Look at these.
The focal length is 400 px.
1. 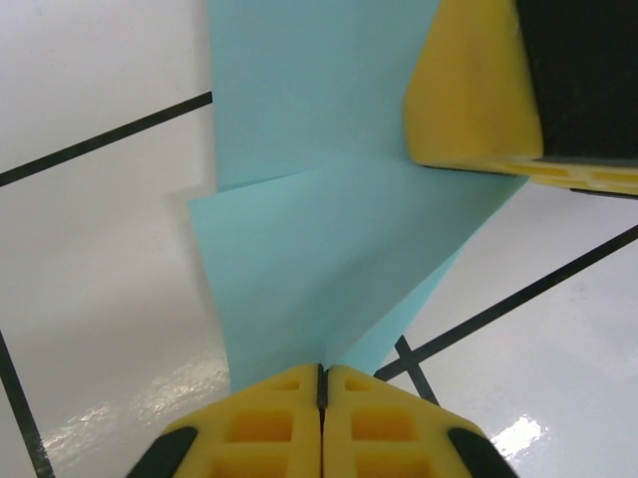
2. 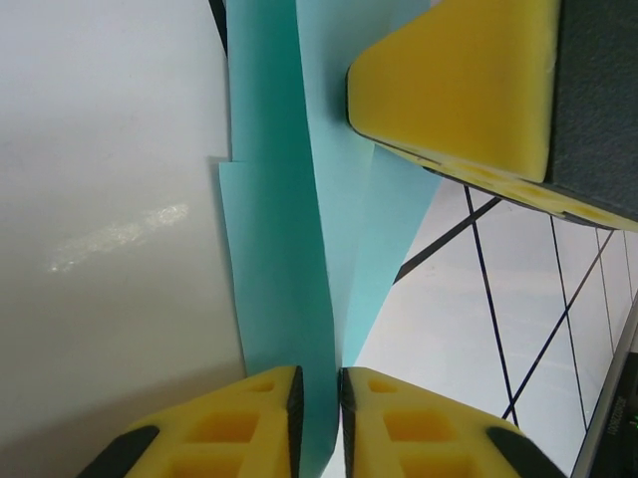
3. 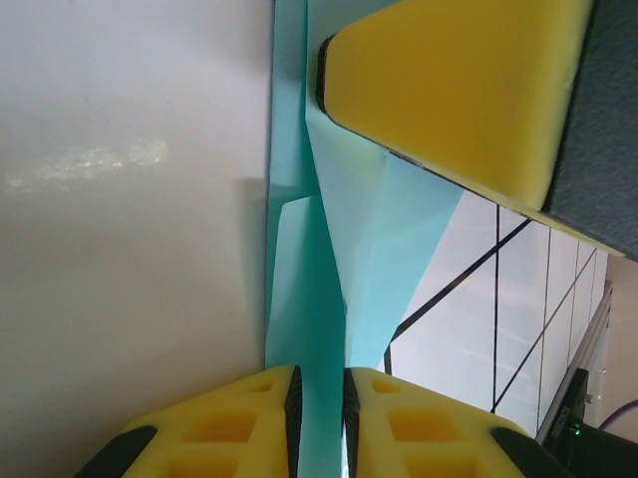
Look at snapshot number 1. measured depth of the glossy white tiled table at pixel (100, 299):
112 millimetres
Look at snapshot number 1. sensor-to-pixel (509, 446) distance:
114 millimetres
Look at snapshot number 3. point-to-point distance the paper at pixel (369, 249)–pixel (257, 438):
65 millimetres
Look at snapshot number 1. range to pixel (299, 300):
116 millimetres
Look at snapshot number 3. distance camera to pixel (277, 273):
91 millimetres
